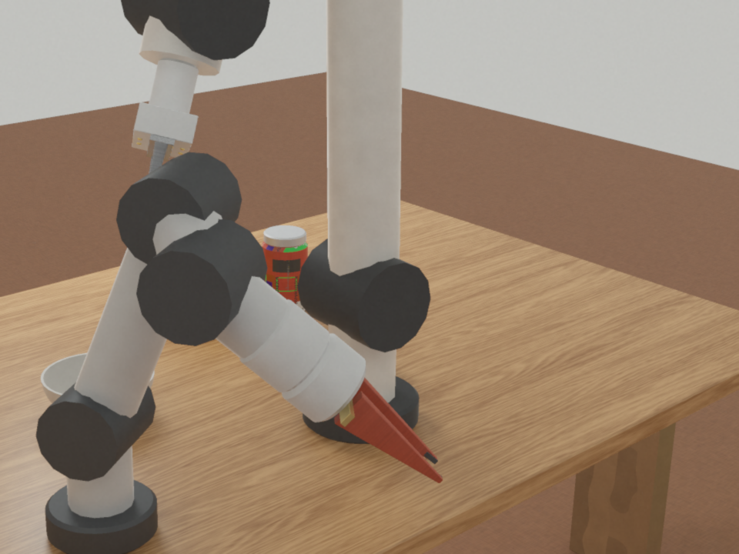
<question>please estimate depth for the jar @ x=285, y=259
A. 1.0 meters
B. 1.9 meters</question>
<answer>B. 1.9 meters</answer>
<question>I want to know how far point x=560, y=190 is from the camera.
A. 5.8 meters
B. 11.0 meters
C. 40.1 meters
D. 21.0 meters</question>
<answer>A. 5.8 meters</answer>
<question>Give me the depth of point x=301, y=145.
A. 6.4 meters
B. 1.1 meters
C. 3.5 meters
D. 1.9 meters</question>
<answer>A. 6.4 meters</answer>
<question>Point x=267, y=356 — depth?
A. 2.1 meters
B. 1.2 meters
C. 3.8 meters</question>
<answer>B. 1.2 meters</answer>
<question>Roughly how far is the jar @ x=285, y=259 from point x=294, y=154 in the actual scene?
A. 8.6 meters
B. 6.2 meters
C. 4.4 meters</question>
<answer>C. 4.4 meters</answer>
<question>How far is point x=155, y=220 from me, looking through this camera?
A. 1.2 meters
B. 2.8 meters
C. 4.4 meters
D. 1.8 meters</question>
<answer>A. 1.2 meters</answer>
